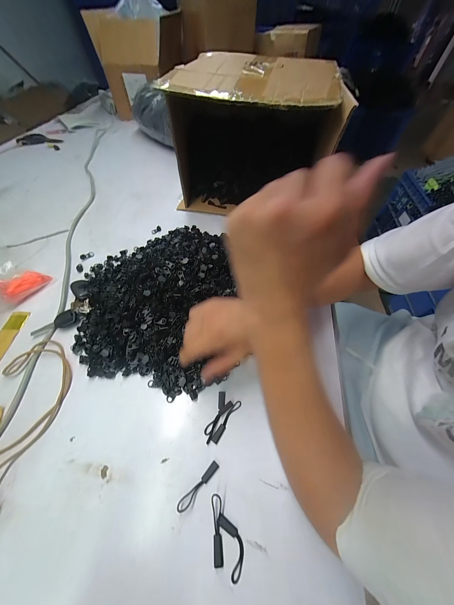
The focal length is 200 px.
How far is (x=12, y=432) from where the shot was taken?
0.914ft

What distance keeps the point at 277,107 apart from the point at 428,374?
0.49 metres

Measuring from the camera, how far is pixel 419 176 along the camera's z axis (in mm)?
1230

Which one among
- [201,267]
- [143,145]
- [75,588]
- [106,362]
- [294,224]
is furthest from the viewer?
[143,145]

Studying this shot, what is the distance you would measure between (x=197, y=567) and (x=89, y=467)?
0.545 feet

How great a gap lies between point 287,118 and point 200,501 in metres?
0.67

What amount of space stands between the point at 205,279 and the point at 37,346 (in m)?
0.30

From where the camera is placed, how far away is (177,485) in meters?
0.25

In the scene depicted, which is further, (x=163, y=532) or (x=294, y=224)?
(x=163, y=532)

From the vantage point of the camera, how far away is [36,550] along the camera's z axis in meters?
0.22

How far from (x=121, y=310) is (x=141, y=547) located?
0.30m

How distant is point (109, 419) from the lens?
289 mm

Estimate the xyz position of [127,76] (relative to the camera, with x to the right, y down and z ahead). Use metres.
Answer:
(-0.401, -0.912, 0.817)

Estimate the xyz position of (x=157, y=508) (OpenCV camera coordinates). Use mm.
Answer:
(-81, 241, 237)

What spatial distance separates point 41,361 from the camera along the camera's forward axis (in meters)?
0.34

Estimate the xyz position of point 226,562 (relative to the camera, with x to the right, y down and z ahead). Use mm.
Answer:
(0, 274, 214)

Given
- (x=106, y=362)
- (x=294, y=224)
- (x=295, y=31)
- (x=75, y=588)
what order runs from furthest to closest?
(x=295, y=31)
(x=106, y=362)
(x=75, y=588)
(x=294, y=224)

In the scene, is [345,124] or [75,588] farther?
[345,124]

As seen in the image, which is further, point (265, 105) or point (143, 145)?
point (143, 145)

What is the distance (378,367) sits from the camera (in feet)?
1.19

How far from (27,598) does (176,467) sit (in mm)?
166

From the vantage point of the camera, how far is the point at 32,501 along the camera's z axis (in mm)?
242

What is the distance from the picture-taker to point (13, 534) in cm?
22.7
